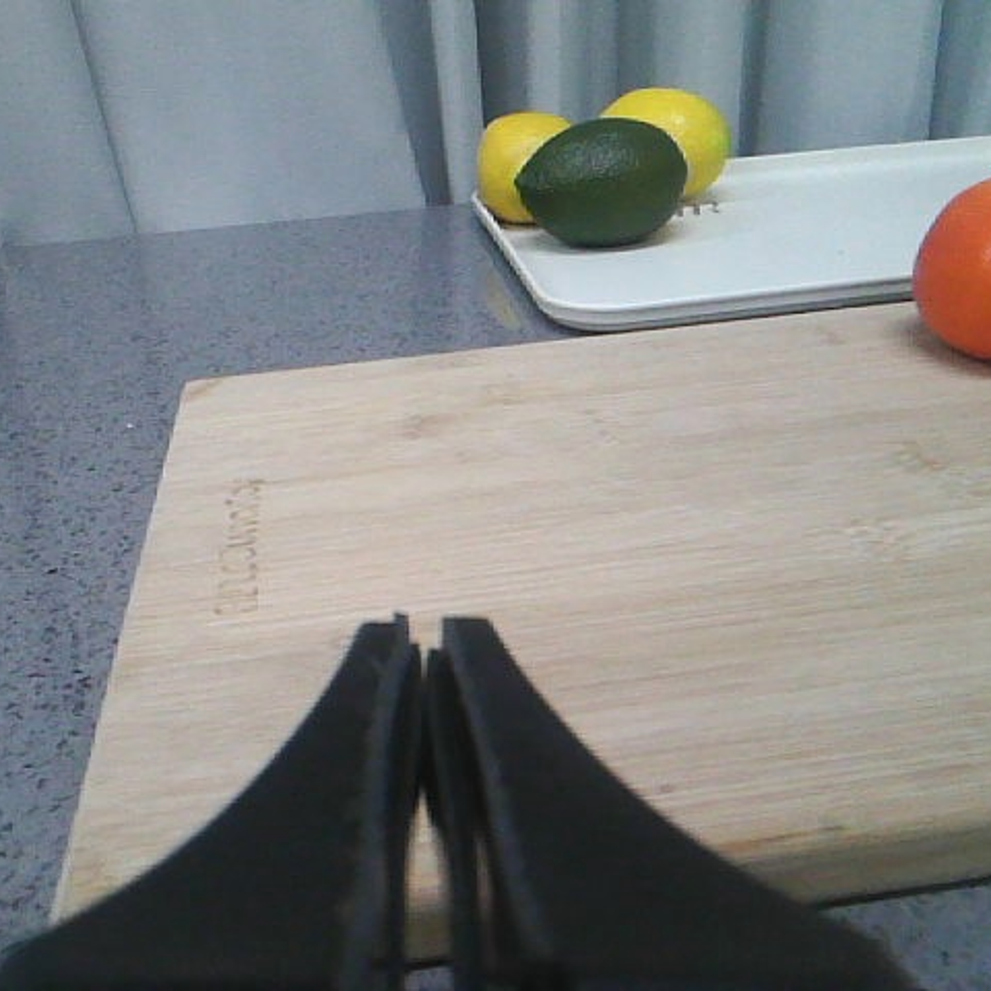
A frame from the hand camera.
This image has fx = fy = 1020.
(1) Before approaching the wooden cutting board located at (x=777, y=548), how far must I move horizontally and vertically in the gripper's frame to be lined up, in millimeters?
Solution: right by 86 millimeters, then down by 34 millimeters
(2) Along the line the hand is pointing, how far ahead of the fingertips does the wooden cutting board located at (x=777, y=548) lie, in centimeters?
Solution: approx. 12.0 centimeters
